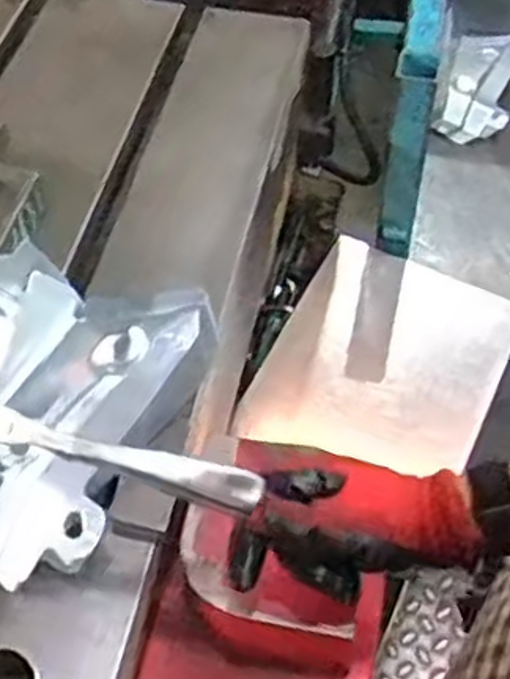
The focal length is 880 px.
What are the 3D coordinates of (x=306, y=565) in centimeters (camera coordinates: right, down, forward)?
(2.9, 12.7, 51.2)

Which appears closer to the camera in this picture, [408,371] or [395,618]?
[395,618]

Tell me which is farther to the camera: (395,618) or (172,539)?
(395,618)

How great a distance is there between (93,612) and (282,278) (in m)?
0.559

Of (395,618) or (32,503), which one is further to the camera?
(395,618)

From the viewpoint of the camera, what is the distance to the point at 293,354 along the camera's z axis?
955mm

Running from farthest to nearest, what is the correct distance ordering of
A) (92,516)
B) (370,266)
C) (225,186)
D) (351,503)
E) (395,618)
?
(370,266) > (225,186) > (395,618) > (92,516) > (351,503)

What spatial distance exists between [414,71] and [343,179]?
258 millimetres

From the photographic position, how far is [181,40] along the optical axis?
105.5cm

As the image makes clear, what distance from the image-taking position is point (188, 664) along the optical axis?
0.605 meters

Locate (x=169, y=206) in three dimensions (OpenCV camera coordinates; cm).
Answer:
(-8.3, -13.0, 84.8)

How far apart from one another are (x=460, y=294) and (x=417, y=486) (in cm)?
48.7

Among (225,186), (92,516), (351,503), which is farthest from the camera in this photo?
(225,186)

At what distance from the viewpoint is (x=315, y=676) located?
23.90 inches

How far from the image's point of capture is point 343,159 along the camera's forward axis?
1.056m

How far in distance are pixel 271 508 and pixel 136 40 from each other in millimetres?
616

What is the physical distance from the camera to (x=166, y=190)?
33.25 inches

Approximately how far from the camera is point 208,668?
1.992ft

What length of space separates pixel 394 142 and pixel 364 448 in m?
0.320

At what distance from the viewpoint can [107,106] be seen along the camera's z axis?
0.910m

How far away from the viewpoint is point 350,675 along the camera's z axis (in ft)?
1.982

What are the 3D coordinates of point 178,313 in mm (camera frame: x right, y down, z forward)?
(-53, -19, 610)

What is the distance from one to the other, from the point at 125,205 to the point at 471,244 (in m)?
0.558
